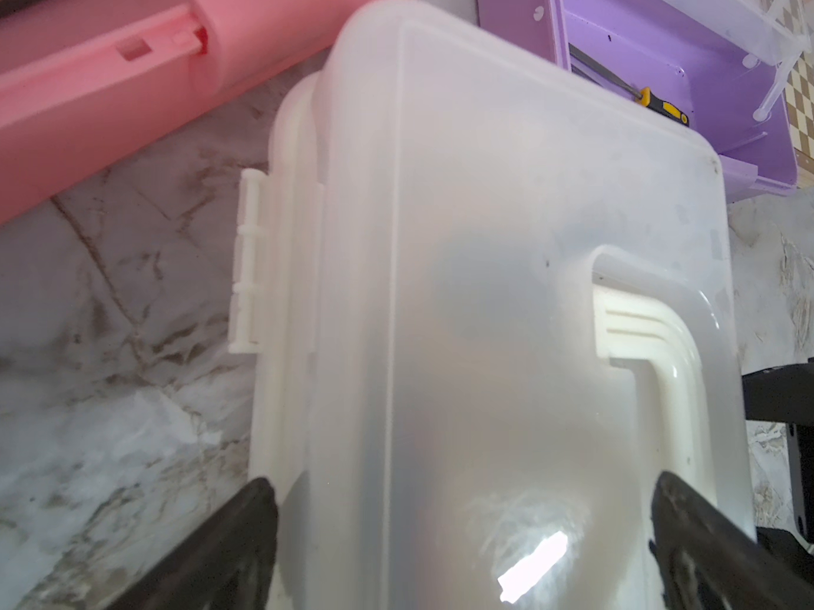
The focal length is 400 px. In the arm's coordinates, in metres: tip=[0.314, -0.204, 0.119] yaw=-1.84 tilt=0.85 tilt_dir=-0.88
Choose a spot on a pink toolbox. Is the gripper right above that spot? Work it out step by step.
Pink toolbox: pixel (60, 88)
Where the gripper would land: (338, 428)
Gap right in the picture ≈ -0.091 m
Gap up in the picture ≈ 0.091 m
Picture right, in the arm's axes = (cos(yaw), sin(yaw)) = (cos(-1.84), sin(-1.84)) = (-0.266, -0.964)
Picture up, in the arm's axes = (-sin(yaw), cos(yaw)) = (0.964, -0.266)
Move = gap right × picture right + gap up × picture up = -0.091 × (-0.266, -0.964) + 0.091 × (0.964, -0.266) = (0.112, 0.064) m
Target = tip + move = (0.314, -0.204) + (0.112, 0.064) = (0.426, -0.140) m
Length of the move = √(0.112² + 0.064²) = 0.129 m
Lined up (within 0.02 m)? 0.129 ≥ 0.02, so no
